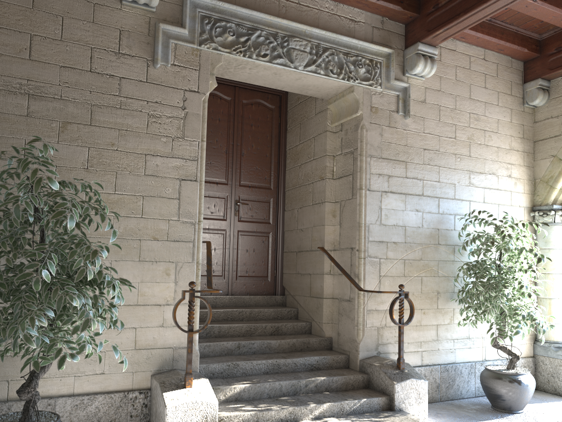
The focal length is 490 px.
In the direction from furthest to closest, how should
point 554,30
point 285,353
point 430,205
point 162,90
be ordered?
point 554,30 → point 430,205 → point 285,353 → point 162,90

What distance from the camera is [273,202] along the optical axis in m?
4.81

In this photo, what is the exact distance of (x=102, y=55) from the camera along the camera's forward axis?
119 inches

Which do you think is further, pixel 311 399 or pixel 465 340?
pixel 465 340

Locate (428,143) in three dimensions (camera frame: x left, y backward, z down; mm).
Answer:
(-1263, -4167, -770)

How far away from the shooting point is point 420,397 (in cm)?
345

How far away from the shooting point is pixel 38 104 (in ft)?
9.31

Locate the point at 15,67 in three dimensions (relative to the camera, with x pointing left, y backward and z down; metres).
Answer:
(1.53, -2.80, -0.95)

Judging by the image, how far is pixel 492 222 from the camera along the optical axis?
4.09 meters

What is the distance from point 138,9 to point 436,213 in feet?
9.14

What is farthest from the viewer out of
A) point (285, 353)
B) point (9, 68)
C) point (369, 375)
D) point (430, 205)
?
point (430, 205)

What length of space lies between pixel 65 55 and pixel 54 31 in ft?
0.49

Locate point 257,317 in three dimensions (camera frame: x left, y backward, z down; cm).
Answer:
(21, -433, 74)

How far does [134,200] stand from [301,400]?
169cm

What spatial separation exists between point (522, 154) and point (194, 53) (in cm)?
328

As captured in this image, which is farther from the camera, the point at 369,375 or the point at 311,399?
the point at 369,375

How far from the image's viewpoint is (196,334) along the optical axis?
3190 mm

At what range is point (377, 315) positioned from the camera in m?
3.84

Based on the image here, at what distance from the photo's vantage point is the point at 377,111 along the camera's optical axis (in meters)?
3.94

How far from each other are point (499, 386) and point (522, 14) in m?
3.15

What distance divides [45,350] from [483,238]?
3705 millimetres

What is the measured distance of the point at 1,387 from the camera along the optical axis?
2.68 meters
